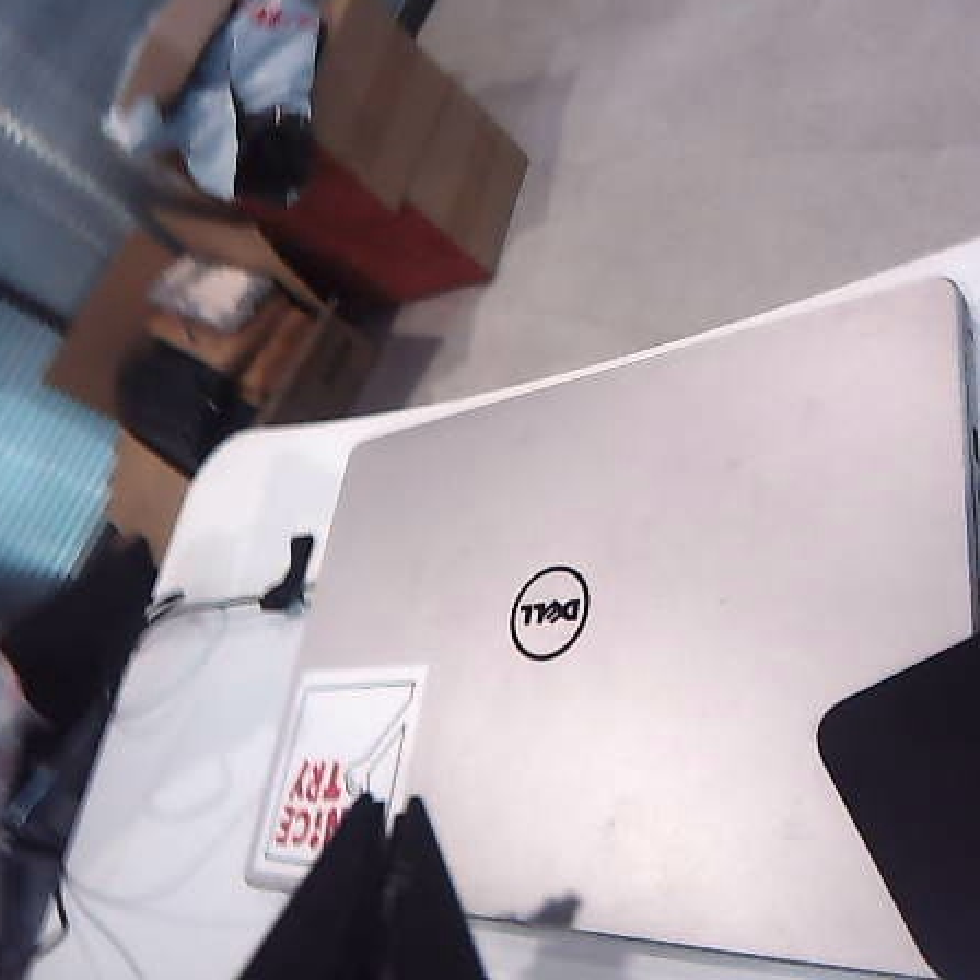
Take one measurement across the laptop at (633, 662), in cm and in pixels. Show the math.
Actual size ≈ 22.6 cm
Opposite edges: (596, 930), (678, 347)
Size in pixels = √((678 - 596)² + (930 - 347)²) = 589 px
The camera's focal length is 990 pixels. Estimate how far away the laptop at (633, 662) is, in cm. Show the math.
Depth = focal length × actual size / size in pixels = 990 × 22.6 / 589 = 38.0 cm
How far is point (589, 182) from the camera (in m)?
1.76
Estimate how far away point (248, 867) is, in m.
0.46
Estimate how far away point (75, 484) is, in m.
2.31
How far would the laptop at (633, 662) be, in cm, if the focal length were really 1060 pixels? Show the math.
Depth = focal length × actual size / size in pixels = 1060 × 22.6 / 589 = 40.7 cm
